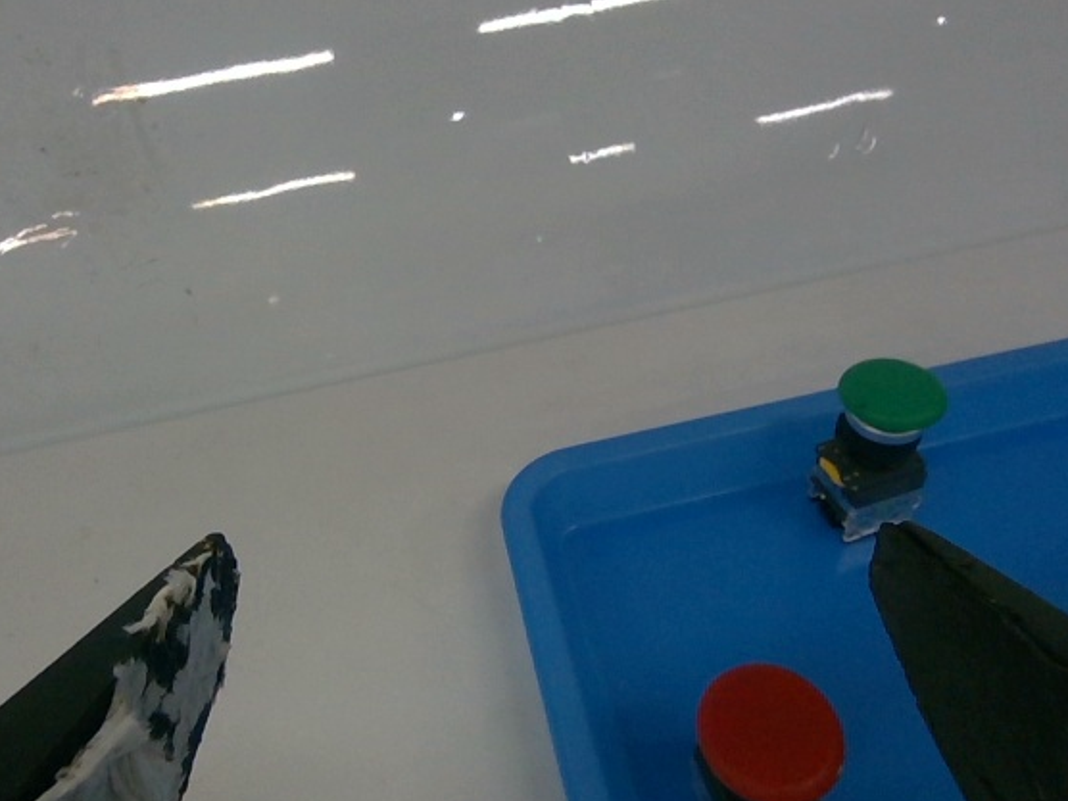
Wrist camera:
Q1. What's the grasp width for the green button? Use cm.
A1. About 3.8 cm across.

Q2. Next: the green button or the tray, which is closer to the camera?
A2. That's the green button.

